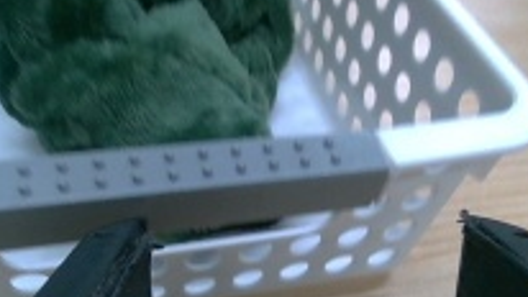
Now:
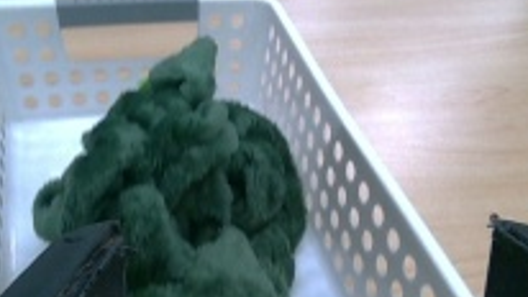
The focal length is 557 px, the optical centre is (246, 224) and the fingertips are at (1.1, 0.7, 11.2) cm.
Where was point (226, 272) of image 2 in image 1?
[184, 33]
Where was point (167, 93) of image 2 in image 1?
out of view
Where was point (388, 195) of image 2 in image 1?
out of view
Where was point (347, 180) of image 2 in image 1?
out of view
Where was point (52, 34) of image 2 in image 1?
out of view
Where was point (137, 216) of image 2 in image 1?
out of view
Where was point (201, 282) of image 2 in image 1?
[148, 35]
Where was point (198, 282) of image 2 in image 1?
[144, 35]
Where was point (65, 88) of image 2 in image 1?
out of view
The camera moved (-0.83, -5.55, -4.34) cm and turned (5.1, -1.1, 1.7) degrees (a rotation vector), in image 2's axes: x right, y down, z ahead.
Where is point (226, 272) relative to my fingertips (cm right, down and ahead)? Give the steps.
In image 1: (184, 33)
Lens distortion: small
With the camera's turn undone = (184, 33) rotated by (-5.1, 1.1, -1.7) degrees = (192, 89)
Disparity in y = 89 - 272 = -183 px
Pixels from centre = 89 - 224 = -135 px
Depth = (focal length · move down - pixels from centre · move ahead) / disparity = (557 · (-5.55) - (-135) · (-4.34)) / (-183) = (-3091.35 - 585.9) / (-183) = -3677.25 / (-183) = 20.1 cm
Right of the camera = (x - centre x) · depth / focal length = (226 - 246) · 20.1 / 557 = -0.7 cm
Down from the camera = (y - centre y) · depth / focal length = (272 - 224) · 20.1 / 557 = 1.7 cm
From the fingertips = (right, down, depth) - fingertips = (-0.7, 1.7, 20.1) - (1.1, 0.7, 11.2) = (-1.8, 1.0, 8.9) cm
If I closed now, would that point be between the fingertips? no
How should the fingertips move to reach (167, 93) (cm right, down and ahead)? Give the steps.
In image 1: out of view, so can't triangulate
Depth by eye ≈ 23.2 cm
Right of the camera = (x - centre x) · depth / focal length = (167 - 246) · 23.2 / 557 = -3.3 cm
Down from the camera = (y - centre y) · depth / focal length = (93 - 224) · 23.2 / 557 = -5.5 cm
From the fingertips = (right, down, depth) - fingertips = (-3.3, -5.5, 23.2) - (1.1, 0.7, 11.2) = (-4.4, -6.2, 12.0) cm
If I closed now, would that point be between the fingertips? no
